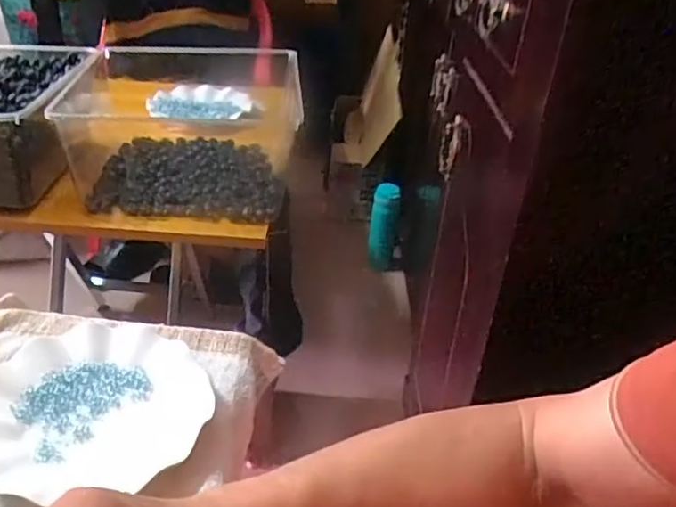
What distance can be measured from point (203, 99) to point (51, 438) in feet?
2.71

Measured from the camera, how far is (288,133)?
1.03 metres

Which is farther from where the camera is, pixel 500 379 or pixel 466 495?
pixel 500 379

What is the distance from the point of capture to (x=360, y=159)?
5.988 feet

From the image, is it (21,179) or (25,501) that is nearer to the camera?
(25,501)

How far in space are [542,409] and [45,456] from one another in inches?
13.85

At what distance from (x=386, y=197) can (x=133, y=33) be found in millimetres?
761

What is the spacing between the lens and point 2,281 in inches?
61.50

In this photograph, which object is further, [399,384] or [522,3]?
[399,384]

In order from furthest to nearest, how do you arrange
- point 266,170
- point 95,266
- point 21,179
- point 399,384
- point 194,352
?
point 95,266
point 399,384
point 266,170
point 21,179
point 194,352

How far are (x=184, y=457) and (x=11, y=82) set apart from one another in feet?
2.13

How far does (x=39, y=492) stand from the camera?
0.41 meters

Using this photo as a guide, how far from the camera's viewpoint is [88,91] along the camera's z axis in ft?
3.66

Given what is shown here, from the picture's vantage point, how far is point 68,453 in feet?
1.48

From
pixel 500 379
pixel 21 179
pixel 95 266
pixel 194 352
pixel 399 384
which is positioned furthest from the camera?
pixel 95 266

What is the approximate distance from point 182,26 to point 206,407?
1318 millimetres

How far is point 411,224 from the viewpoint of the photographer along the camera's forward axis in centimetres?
170.0

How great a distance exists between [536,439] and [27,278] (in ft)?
4.82

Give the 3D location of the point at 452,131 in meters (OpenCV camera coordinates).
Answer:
(0.150, -0.165, 0.881)

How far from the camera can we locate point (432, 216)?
167.9 cm

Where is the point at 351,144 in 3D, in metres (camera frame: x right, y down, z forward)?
(0.033, -0.307, 1.797)

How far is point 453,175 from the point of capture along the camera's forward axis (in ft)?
2.98

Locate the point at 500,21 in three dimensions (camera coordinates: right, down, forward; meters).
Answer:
(0.164, -0.240, 0.683)
